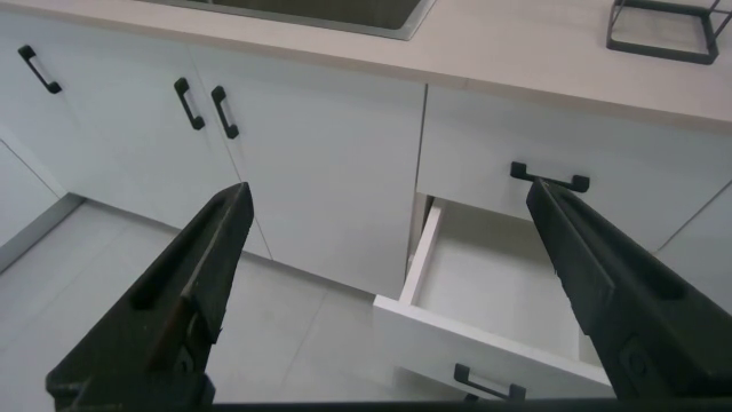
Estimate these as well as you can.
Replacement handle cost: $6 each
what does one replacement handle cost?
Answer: One replacement handle costs $6.
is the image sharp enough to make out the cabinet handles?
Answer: Yes, the handles are clear enough to make out.
Does the gap between the lens and the open drawer at pixel x=492, y=275 exceed 1700mm? Return JSON.
Answer: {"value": false}
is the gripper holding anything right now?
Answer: No, the jaws are open and empty.
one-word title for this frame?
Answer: Kitchen
Camera-to-pixel x=28, y=263 range in millimeters? Return JSON.
Answer: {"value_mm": 1177}
